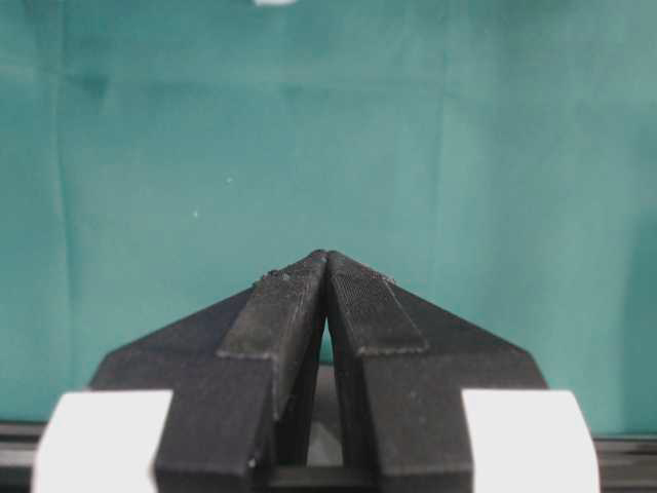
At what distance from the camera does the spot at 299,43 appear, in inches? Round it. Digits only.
17
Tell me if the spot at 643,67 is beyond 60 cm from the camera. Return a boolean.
false
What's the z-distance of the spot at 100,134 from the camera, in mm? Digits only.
427
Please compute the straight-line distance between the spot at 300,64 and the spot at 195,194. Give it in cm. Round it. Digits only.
11
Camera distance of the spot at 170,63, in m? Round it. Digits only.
0.42
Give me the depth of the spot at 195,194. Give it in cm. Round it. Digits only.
44
